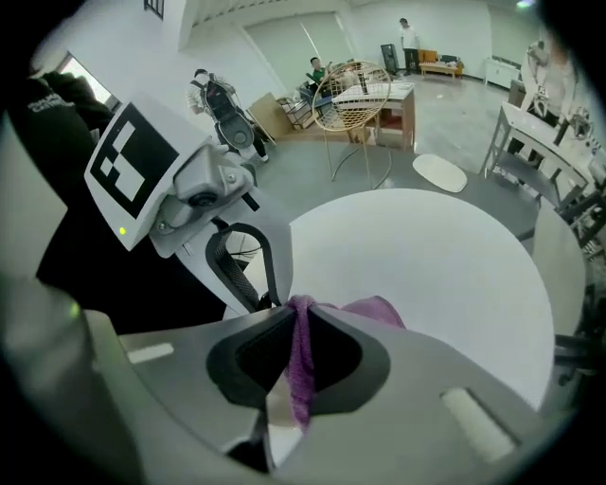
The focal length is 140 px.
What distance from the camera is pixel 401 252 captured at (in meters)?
0.151

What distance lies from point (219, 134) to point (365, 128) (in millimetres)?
1618

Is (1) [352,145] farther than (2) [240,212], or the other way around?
(1) [352,145]

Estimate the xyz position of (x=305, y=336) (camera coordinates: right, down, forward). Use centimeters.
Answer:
(0.2, 7.5, 9.5)

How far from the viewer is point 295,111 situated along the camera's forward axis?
7.115 feet

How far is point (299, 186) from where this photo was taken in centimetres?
135.4

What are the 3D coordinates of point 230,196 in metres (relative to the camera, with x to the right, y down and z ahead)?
(-0.048, -0.027, 0.088)

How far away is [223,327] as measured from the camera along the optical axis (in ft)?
0.199

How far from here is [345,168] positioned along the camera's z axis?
1182 millimetres

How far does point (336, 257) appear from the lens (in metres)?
0.189

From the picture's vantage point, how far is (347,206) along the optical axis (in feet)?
0.692

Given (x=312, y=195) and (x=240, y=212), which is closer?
(x=240, y=212)

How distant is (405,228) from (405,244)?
0.022 meters

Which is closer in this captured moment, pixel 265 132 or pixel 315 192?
pixel 315 192

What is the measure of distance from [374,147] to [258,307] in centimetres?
152.1

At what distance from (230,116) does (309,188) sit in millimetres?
1217

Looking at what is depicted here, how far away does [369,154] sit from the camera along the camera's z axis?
1116mm

